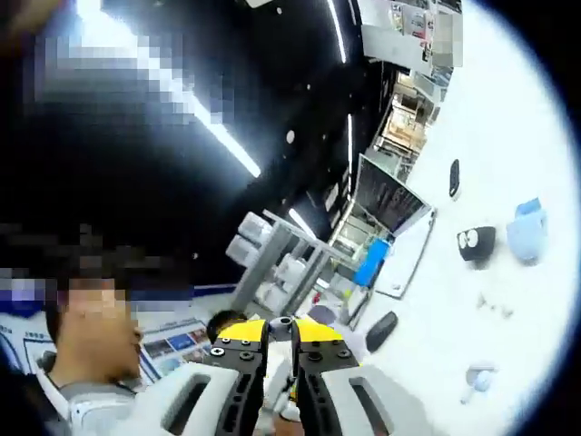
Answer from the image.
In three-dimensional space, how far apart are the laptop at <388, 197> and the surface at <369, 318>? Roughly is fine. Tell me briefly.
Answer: Approximately 39 cm.
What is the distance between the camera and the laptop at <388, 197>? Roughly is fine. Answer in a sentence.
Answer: The laptop at <388, 197> sits about 54 cm away.
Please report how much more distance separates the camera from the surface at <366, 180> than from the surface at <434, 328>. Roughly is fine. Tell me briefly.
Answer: 39 cm, approximately.
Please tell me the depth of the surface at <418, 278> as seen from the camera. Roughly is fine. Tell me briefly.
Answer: Roughly 33 cm from the viewpoint.
